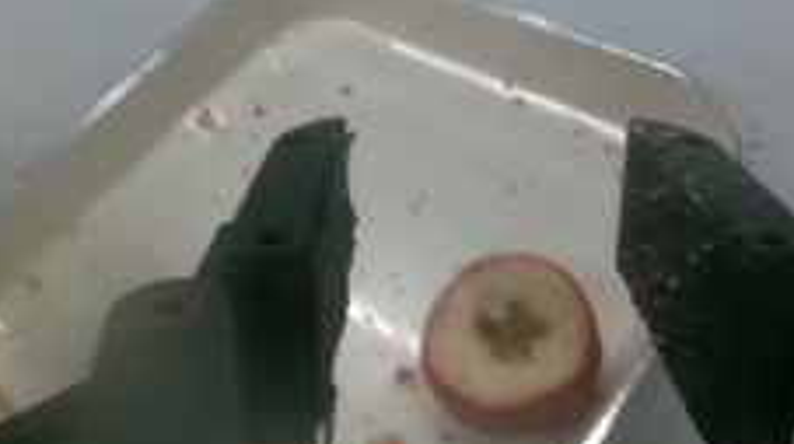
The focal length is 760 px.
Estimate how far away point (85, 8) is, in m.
0.269
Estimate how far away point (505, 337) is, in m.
0.130
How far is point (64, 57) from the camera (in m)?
0.252
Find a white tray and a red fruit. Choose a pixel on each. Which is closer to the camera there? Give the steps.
White tray: pixel (487, 103), depth ~ 18.9 cm
Red fruit: pixel (508, 358), depth ~ 12.8 cm
Comparison: 12.8 < 18.9
Answer: red fruit
